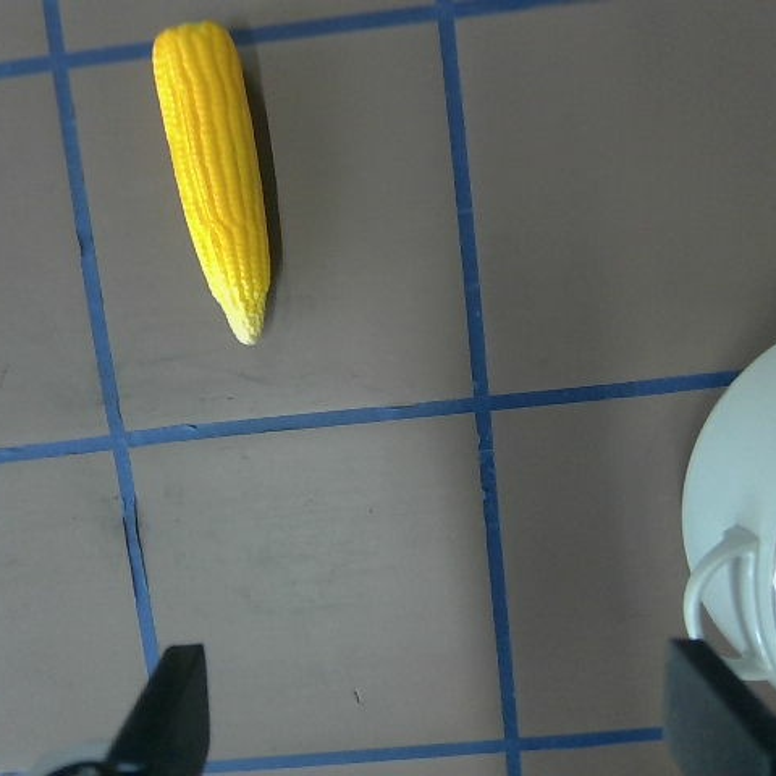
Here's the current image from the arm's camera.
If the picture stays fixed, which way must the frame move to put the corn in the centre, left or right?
left
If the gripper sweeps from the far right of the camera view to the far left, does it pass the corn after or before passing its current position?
after
